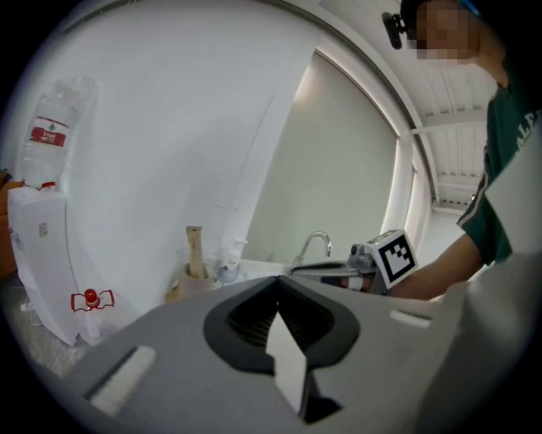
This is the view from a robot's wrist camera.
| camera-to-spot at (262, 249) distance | 71 centimetres. |
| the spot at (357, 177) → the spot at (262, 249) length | 93 centimetres. |
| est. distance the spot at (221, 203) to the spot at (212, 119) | 34 centimetres. |
